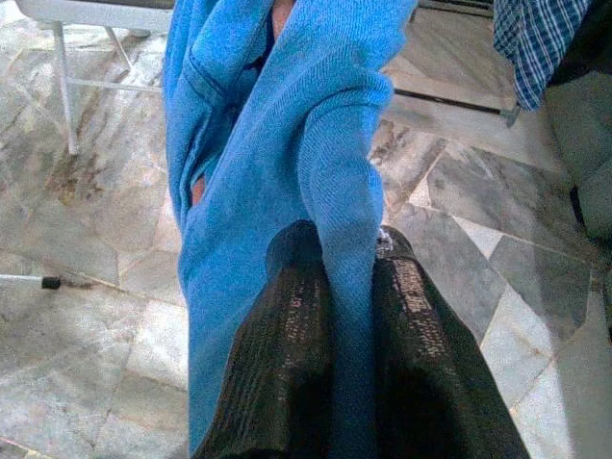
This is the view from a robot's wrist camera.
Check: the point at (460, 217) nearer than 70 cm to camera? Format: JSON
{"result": false}

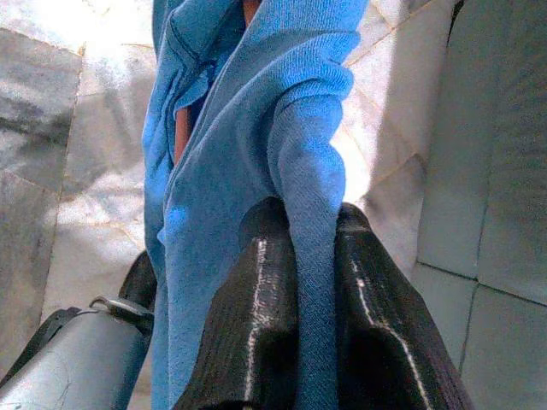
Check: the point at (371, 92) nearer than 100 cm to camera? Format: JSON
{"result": true}

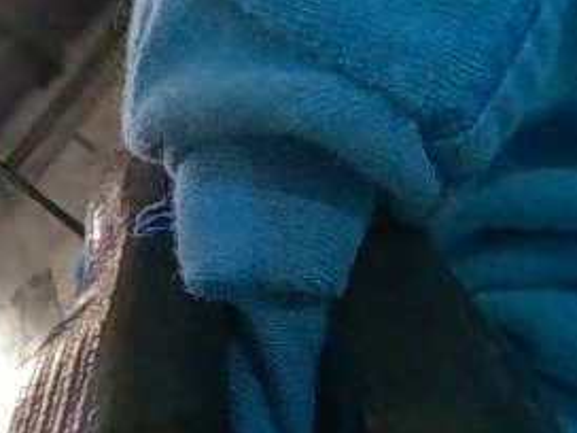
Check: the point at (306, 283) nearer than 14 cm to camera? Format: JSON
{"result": true}

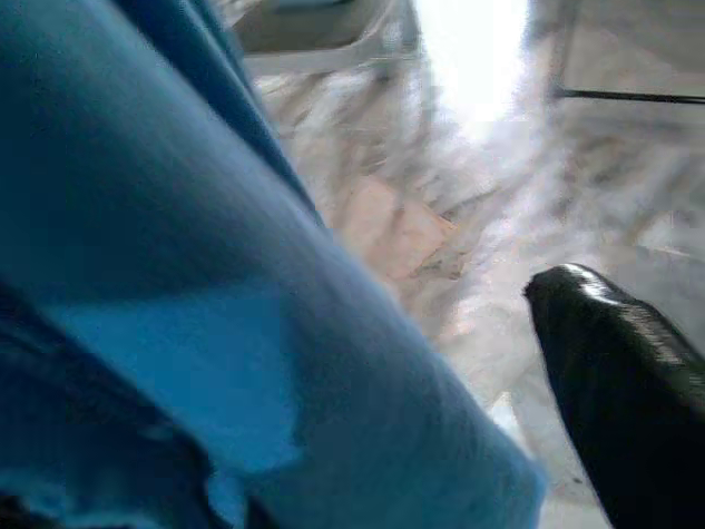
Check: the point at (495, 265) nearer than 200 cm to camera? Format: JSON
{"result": true}

